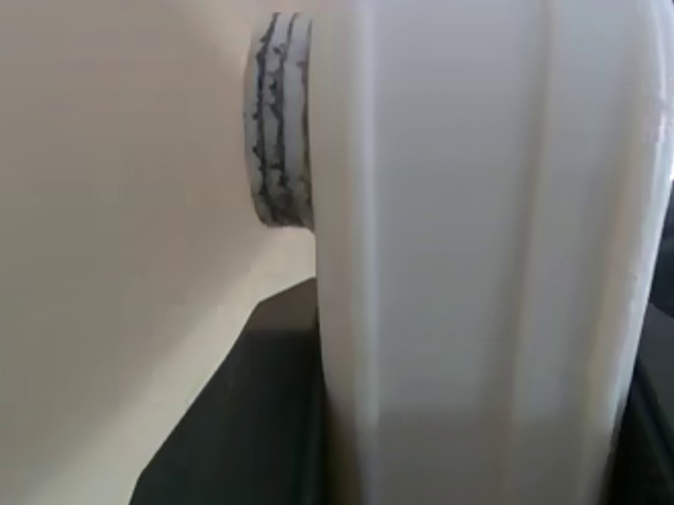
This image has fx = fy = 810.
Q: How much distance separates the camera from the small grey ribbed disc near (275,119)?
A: 0.064 metres.
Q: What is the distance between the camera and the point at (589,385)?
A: 0.060 metres.
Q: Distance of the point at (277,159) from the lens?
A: 0.065 metres.
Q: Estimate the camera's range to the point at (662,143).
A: 0.056 metres.
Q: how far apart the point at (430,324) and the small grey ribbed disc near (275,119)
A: 0.021 metres.
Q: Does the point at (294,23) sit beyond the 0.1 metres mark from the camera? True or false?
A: False.
